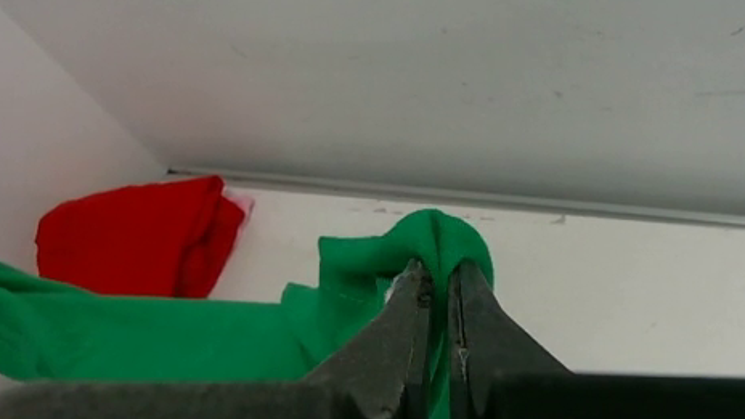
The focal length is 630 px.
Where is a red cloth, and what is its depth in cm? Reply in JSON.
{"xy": [137, 240], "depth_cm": 79.9}
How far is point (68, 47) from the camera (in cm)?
88.9
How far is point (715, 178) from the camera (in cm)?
64.8
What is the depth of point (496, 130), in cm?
71.1
